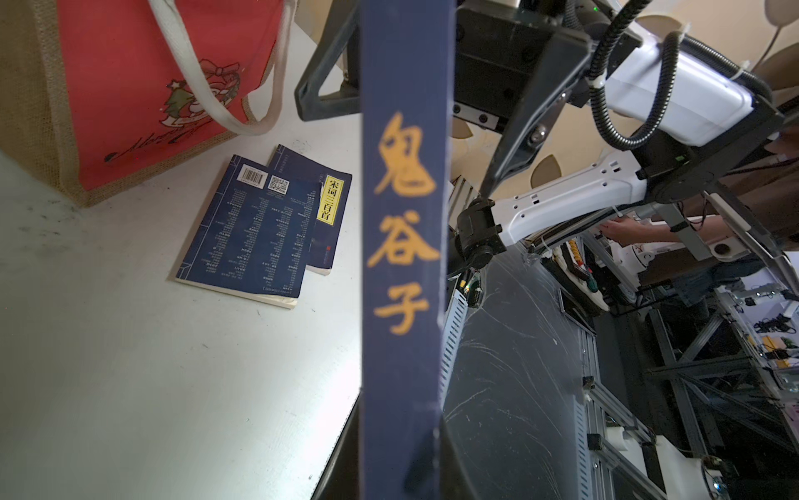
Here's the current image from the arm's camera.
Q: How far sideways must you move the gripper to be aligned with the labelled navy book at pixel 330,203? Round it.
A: left: 11 centimeters
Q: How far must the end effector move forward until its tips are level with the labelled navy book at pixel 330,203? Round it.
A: approx. 38 centimeters
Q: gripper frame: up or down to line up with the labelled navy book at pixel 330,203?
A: down
